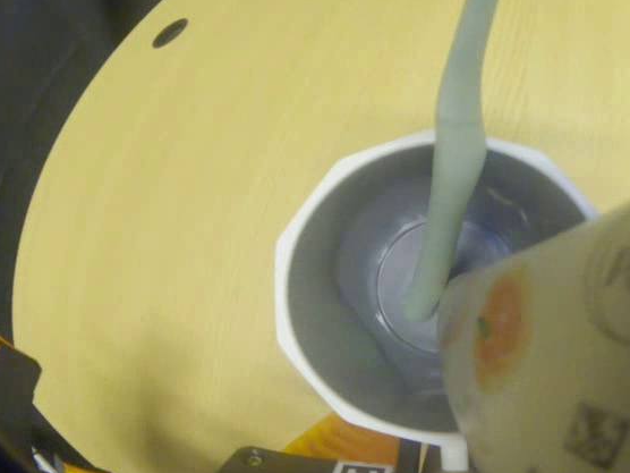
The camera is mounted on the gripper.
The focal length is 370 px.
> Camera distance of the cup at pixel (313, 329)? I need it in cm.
Roughly 8.5 cm.
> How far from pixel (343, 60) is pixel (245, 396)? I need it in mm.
Roughly 285 mm.
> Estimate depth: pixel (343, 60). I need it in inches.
Roughly 10.2 in.
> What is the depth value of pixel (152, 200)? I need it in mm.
Roughly 295 mm.
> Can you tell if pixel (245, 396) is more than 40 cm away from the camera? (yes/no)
No.
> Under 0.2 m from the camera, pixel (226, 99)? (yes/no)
No.
